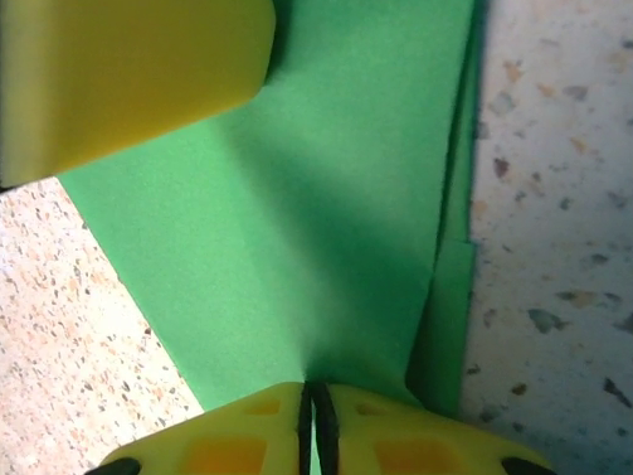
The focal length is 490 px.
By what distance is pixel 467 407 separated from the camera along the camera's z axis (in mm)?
77

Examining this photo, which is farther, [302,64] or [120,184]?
[120,184]

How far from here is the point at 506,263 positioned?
6.6 cm

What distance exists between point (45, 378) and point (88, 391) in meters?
0.03

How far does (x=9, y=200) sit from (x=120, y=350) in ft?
0.20

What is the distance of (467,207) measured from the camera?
2.62 inches

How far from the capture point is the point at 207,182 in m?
0.09

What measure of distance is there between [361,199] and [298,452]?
0.119ft

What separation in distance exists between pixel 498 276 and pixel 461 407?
0.077 feet

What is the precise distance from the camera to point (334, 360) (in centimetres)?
8.7

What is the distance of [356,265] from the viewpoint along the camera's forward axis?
7.7 cm

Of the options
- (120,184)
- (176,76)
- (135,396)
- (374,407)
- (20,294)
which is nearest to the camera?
(176,76)

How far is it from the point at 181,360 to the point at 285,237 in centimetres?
5.1

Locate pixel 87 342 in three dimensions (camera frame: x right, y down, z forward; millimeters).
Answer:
(-68, 31, 146)

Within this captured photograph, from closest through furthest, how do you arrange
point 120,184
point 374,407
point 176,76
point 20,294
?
1. point 176,76
2. point 374,407
3. point 120,184
4. point 20,294

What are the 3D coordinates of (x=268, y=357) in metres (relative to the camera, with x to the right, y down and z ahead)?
(-0.009, 0.024, 0.098)

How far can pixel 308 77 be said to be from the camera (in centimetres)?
7.3

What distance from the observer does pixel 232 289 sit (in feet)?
0.32

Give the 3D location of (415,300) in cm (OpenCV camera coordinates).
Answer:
(1.5, 0.9, 7.4)

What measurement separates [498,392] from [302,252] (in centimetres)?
3.7

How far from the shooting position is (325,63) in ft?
0.23

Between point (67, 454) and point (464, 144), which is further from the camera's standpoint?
point (67, 454)
